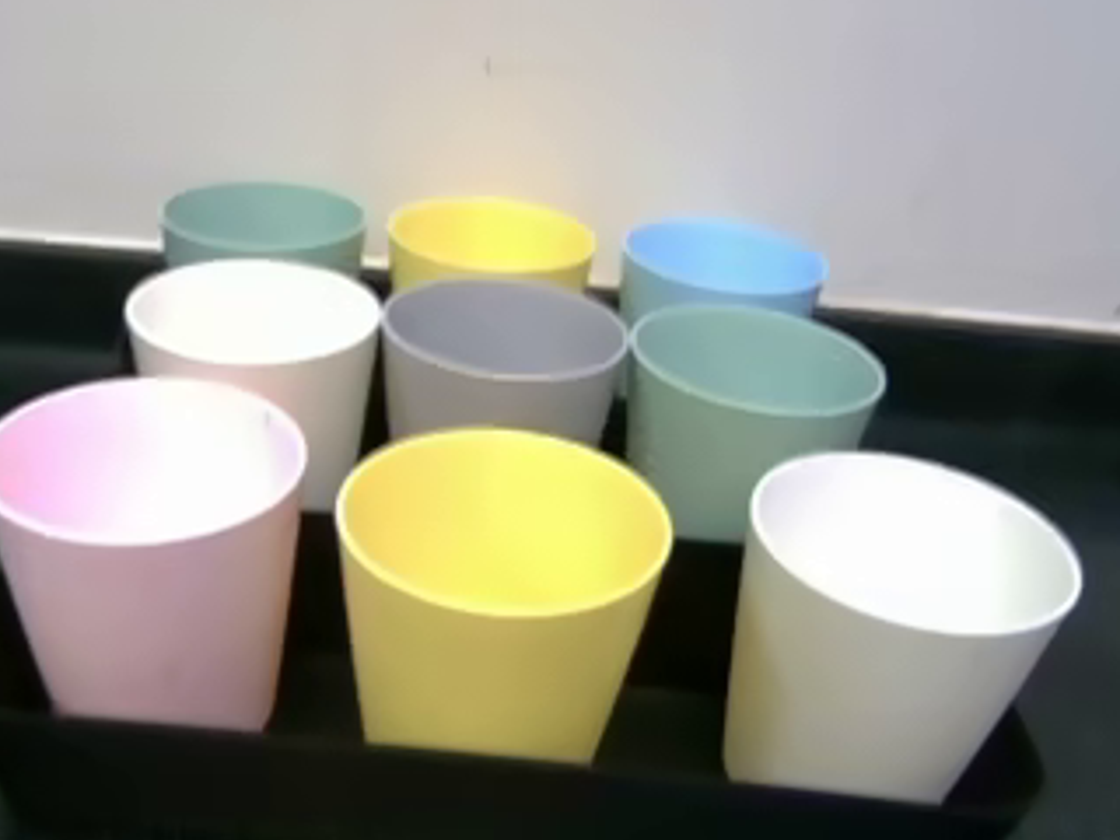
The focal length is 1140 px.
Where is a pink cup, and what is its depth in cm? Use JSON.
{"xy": [134, 547], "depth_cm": 24.0}
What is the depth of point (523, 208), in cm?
43.1
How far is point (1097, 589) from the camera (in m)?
0.41
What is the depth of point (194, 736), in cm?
25.8
